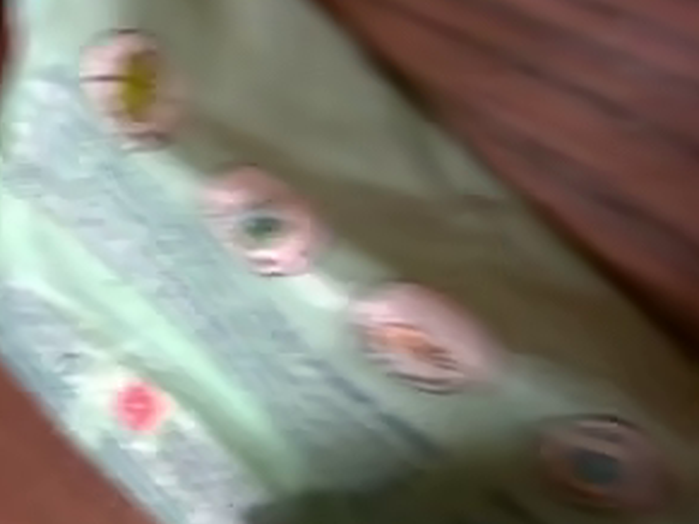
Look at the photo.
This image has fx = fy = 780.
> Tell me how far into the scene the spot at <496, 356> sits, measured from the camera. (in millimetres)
89 millimetres
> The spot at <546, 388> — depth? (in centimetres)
8.8 centimetres
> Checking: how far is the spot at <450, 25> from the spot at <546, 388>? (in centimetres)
4.1 centimetres
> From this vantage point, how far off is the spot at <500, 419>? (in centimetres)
9.0 centimetres
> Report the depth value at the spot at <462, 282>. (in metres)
0.091 metres
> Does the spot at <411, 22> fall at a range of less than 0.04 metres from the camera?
no
